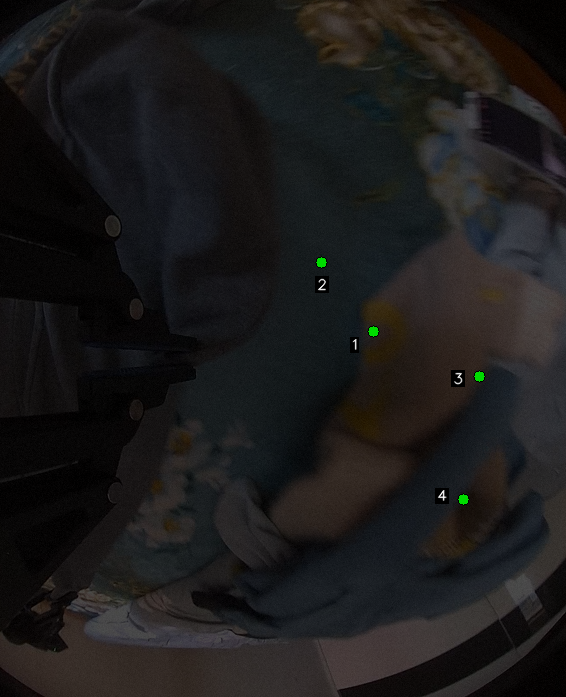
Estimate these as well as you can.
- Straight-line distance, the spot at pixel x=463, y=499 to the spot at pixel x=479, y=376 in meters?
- As the crow flies, the spot at pixel x=463, y=499 to the spot at pixel x=479, y=376 is 0.097 metres.
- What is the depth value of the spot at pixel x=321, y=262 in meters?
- The image puts the spot at pixel x=321, y=262 at a depth of 0.179 metres.
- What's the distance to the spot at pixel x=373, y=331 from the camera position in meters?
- The range from the camera to the spot at pixel x=373, y=331 is 0.197 metres.
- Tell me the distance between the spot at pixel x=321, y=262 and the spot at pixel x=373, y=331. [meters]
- A string stretched from the spot at pixel x=321, y=262 to the spot at pixel x=373, y=331 would measure 0.068 metres.
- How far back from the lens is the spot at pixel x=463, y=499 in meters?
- The spot at pixel x=463, y=499 is at a depth of 0.138 metres.
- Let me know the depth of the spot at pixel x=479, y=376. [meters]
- The distance from the camera to the spot at pixel x=479, y=376 is 0.135 metres.
